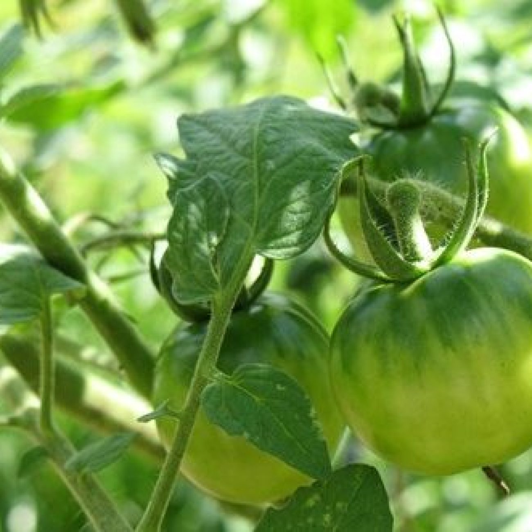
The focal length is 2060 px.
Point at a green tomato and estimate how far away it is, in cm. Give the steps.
Location: (246, 346)
Opposite edges: (217, 497), (280, 296)
Apparent span = sqrt((280 - 217)^2 + (497 - 296)^2) = 211 px
Actual span ≈ 6.2 cm
Depth = focal length * actual span / apparent span = 2060 * 6.2 / 211 = 60.5 cm
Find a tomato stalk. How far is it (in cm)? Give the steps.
Location: (47, 370)
Opposite edges: (46, 433), (47, 297)
Apparent span = sqrt((47 - 46)^2 + (433 - 297)^2) = 136 px
Actual span ≈ 4.1 cm
Depth = focal length * actual span / apparent span = 2060 * 4.1 / 136 = 62.1 cm
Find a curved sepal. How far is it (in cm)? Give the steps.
Location: (466, 216)
Opposite edges: (449, 261), (484, 147)
Apparent span = sqrt((484 - 449)^2 + (261 - 147)^2) = 119 px
Actual span ≈ 3.2 cm
Depth = focal length * actual span / apparent span = 2060 * 3.2 / 119 = 55.4 cm
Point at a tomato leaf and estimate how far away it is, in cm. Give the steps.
Location: (249, 187)
Opposite edges: (171, 271), (321, 112)
Apparent span = sqrt((321 - 171)^2 + (271 - 112)^2) = 219 px
Actual span ≈ 5.8 cm
Depth = focal length * actual span / apparent span = 2060 * 5.8 / 219 = 54.6 cm
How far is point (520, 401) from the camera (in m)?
0.547
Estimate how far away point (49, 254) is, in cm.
63.5
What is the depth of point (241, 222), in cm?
54.8
